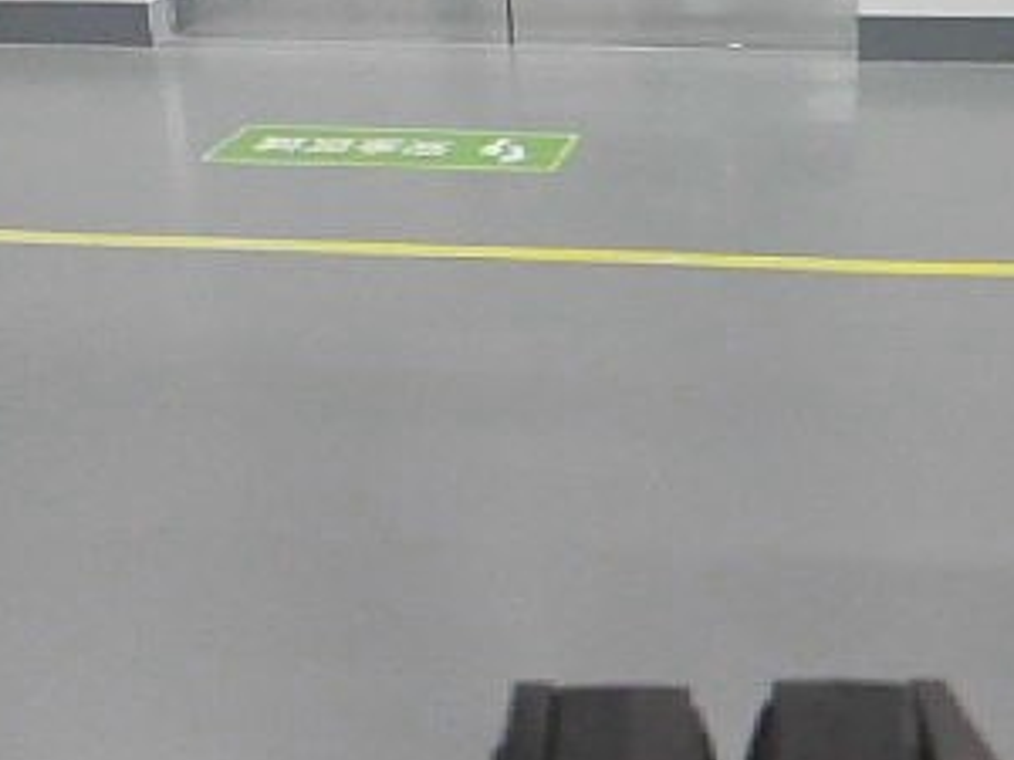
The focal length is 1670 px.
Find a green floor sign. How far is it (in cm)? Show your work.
Position in the image: (272, 146)
Endpoints: (221, 145), (569, 151)
Size in pixels = sqrt((569 - 221)^2 + (151 - 145)^2) = 348 px
Physical size ≈ 72.2 cm
Depth = focal length * physical size / size in pixels = 1670 * 72.2 / 348 = 346.5 cm
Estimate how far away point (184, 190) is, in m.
3.16
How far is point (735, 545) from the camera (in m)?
1.94
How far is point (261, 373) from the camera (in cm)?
239.4
